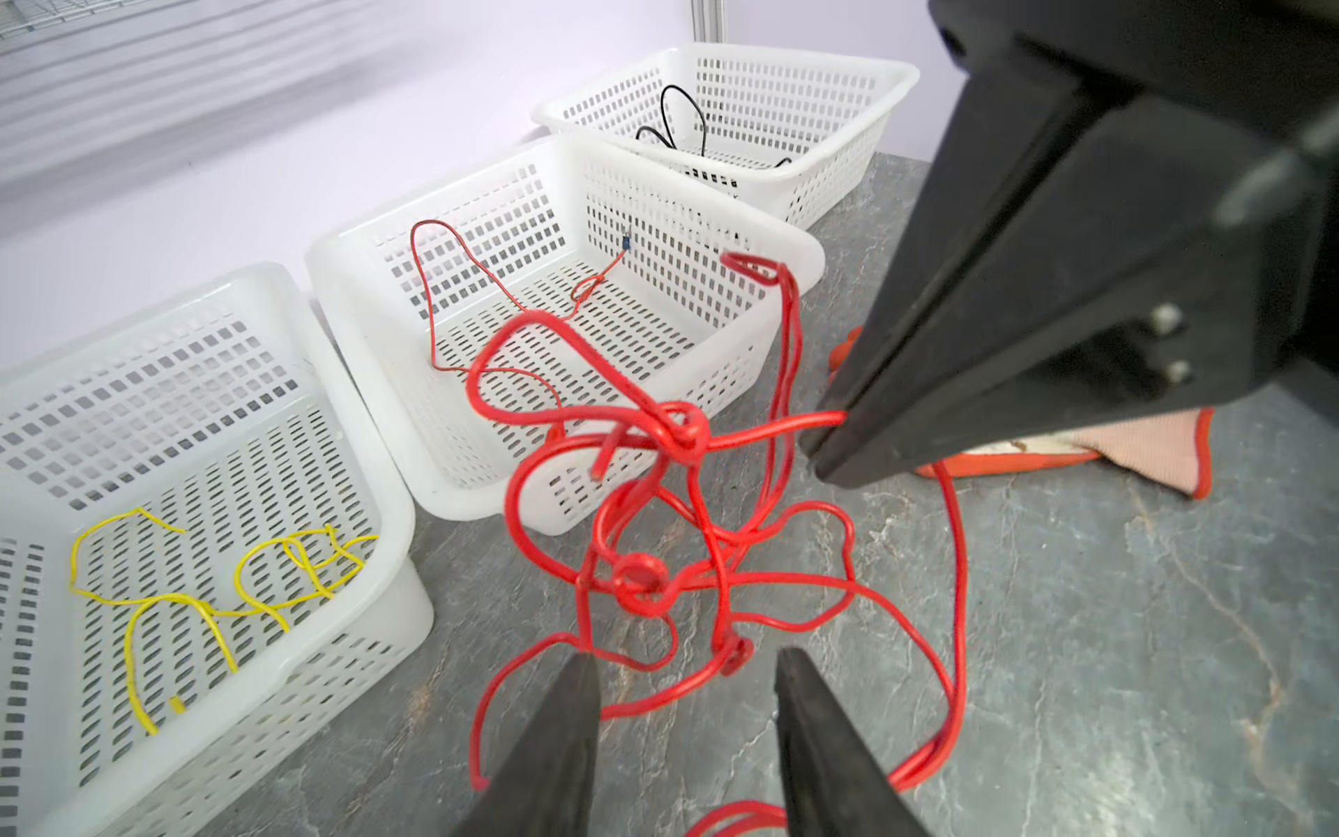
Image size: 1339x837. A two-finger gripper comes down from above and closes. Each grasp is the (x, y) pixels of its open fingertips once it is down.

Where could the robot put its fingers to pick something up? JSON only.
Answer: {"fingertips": [[932, 460], [971, 583]]}

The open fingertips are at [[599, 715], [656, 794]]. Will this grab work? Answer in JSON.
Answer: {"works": false, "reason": "misses"}

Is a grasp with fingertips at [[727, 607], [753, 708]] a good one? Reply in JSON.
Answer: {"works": true}

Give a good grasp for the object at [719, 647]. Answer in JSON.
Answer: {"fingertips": [[658, 651], [769, 710]]}

